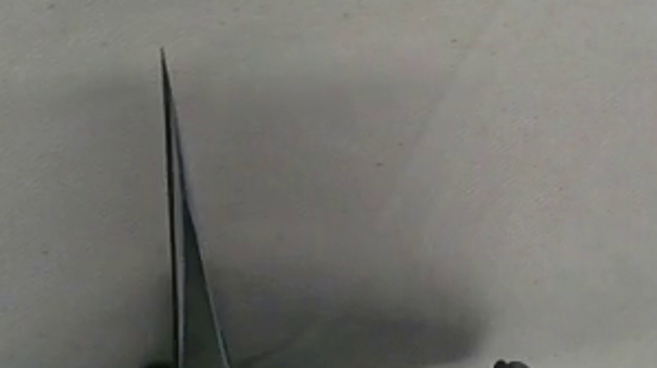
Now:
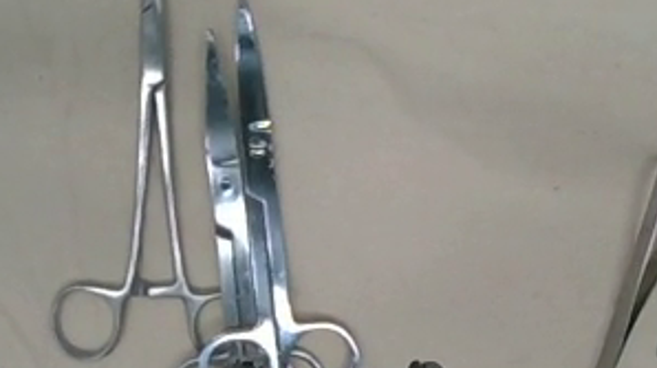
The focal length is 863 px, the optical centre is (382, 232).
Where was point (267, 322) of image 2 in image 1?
out of view
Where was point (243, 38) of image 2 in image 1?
out of view
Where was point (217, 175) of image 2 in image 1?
out of view
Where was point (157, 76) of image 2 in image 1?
out of view
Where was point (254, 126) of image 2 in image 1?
out of view
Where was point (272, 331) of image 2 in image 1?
out of view
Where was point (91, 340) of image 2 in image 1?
out of view
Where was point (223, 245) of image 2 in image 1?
out of view
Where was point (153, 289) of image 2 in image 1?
out of view
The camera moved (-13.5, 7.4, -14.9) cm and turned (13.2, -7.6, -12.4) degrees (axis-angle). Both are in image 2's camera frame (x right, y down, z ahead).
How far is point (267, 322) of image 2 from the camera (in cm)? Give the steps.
Same point in image 1: out of view, so can't triangulate
Depth by eye ≈ 29.5 cm
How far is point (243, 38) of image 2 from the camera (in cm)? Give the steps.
Same point in image 1: out of view, so can't triangulate
Depth by eye ≈ 26.9 cm
